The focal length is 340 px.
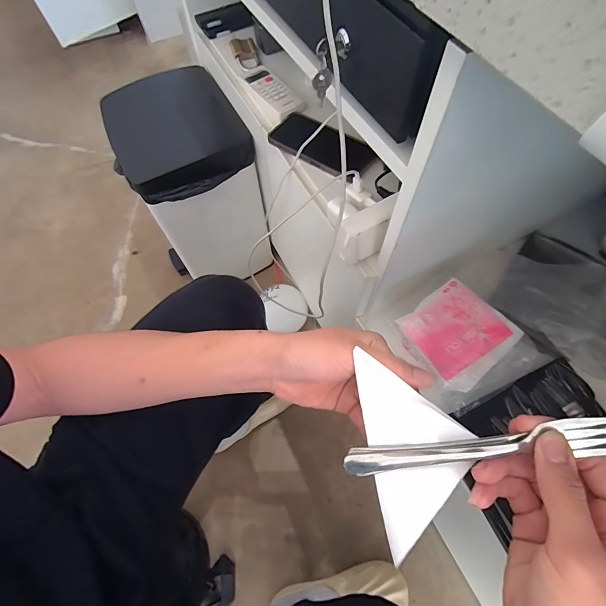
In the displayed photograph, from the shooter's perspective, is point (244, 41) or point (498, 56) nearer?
point (498, 56)

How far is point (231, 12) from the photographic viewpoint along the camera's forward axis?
0.679m

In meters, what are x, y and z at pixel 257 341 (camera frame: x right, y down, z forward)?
(-0.040, 0.033, 0.298)

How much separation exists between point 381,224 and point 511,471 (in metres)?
0.279

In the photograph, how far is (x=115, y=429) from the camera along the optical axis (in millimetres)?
382

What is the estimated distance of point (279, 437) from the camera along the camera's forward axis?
2.674ft

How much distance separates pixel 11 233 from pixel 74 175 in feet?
0.887

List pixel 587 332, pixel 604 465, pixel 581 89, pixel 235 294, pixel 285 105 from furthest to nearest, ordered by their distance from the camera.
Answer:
pixel 285 105, pixel 587 332, pixel 235 294, pixel 604 465, pixel 581 89

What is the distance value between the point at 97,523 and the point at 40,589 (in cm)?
8.5

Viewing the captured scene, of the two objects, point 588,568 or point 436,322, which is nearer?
point 588,568

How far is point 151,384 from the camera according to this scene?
318mm

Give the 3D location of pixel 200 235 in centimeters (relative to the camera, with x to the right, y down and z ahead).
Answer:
(-30.1, -19.9, 100.7)

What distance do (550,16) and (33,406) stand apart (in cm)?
44.9

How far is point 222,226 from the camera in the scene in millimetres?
1002

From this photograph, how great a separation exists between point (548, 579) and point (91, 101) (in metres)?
1.738

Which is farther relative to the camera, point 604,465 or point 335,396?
point 335,396

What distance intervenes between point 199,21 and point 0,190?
91.2 centimetres

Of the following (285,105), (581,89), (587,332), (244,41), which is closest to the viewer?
(581,89)

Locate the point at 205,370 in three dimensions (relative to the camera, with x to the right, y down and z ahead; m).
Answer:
(-0.088, 0.061, 0.306)

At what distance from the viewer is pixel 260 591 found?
67.2cm

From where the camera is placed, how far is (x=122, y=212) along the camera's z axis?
1.096m

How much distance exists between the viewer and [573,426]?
215mm

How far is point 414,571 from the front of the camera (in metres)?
0.681
